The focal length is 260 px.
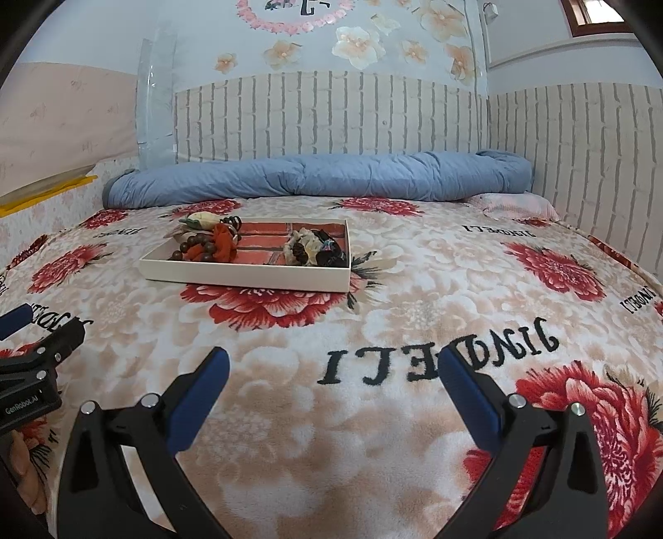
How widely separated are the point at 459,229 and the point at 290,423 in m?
0.605

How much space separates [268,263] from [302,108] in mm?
1109

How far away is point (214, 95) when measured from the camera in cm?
104.5

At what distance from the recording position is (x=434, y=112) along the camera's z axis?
1.134m

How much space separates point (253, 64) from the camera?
985mm

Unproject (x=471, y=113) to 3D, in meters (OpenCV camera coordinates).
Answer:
(0.811, -0.929, 1.120)

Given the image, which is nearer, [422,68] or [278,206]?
[278,206]

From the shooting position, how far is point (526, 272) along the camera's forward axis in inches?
14.76

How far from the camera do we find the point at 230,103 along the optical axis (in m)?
1.078

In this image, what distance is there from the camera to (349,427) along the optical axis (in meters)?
0.157

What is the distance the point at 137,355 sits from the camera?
201mm

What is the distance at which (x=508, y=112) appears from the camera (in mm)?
929

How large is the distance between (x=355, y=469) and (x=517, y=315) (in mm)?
277

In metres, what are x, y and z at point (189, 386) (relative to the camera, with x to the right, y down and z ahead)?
(-0.050, 0.040, 0.073)

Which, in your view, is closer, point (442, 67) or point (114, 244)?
point (114, 244)

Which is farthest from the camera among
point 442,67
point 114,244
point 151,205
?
point 442,67

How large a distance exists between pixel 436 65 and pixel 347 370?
158.3 centimetres
